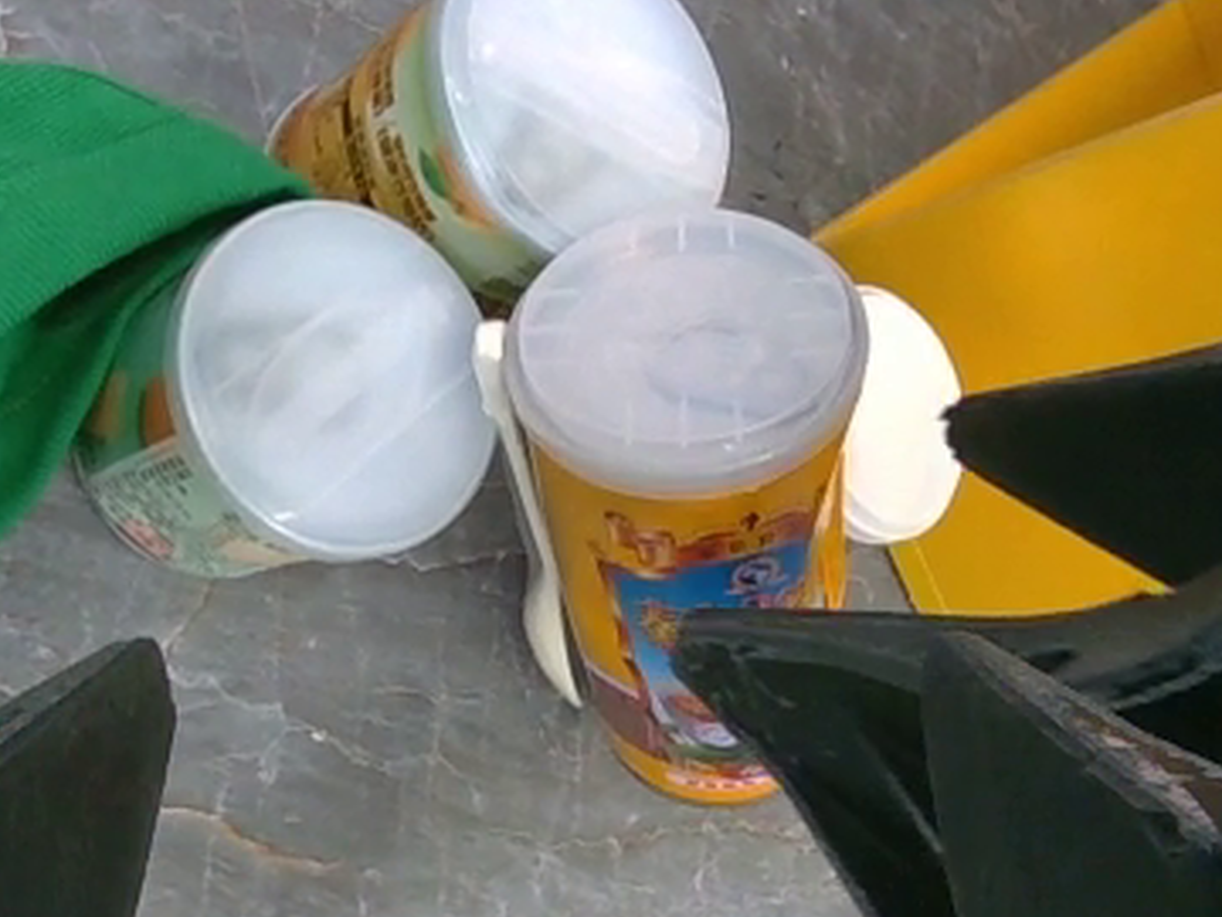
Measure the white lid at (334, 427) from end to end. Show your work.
Real size ≈ 6.7 cm
Endpoints: (308, 201), (350, 558)
Size in the image = sqrt((350 - 308)^2 + (558 - 201)^2) = 359 px
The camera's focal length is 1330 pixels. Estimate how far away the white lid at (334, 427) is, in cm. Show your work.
Depth = focal length * real size / size in the image = 1330 * 6.7 / 359 = 24.8 cm
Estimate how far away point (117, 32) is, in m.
0.302
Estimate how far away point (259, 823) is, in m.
0.297
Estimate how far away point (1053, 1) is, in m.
0.565
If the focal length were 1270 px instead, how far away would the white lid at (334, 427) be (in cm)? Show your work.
Depth = focal length * real size / size in the image = 1270 * 6.7 / 359 = 23.7 cm
